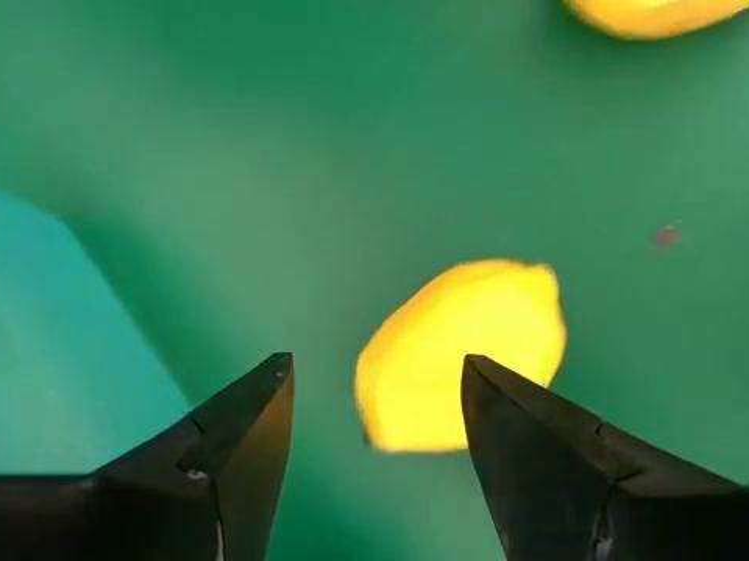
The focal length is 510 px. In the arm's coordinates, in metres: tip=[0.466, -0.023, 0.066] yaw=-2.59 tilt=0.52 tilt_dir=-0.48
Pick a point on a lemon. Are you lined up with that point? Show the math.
Lemon: at (482, 310)
Spot straight below the gripper: (401, 366)
Error right in the image ≈ 0.021 m
Error up in the image ≈ 0.014 m
Image right, in the arm's axes = (cos(yaw), sin(yaw)) = (cos(-2.59), sin(-2.59)) = (-0.852, -0.524)
Image up, in the arm's axes = (-sin(yaw), cos(yaw)) = (0.524, -0.852)
Move = error right × image right + error up × image up = 0.021 × (-0.852, -0.524) + 0.014 × (0.524, -0.852) = (-0.011, -0.023) m
Goal = tip + move = (0.466, -0.023) + (-0.011, -0.023) = (0.455, -0.046) m
Distance to move = √((-0.011)² + (-0.023)²) = 0.025 m
Lined up (within 0.02 m)? 0.025 ≥ 0.02, so no
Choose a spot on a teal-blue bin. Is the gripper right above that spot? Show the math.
Teal-blue bin: at (0, 376)
Spot straight below the gripper: (401, 366)
Error right in the image ≈ -0.179 m
Error up in the image ≈ -0.011 m
Image right, in the arm's axes = (cos(yaw), sin(yaw)) = (cos(-2.59), sin(-2.59)) = (-0.852, -0.524)
Image up, in the arm's axes = (-sin(yaw), cos(yaw)) = (0.524, -0.852)
Move = error right × image right + error up × image up = -0.179 × (-0.852, -0.524) + (-0.011) × (0.524, -0.852) = (0.147, 0.103) m
Goal = tip + move = (0.466, -0.023) + (0.147, 0.103) = (0.613, 0.080) m
Distance to move = √(0.147² + 0.103²) = 0.179 m
Lined up (within 0.02 m)? 0.179 ≥ 0.02, so no
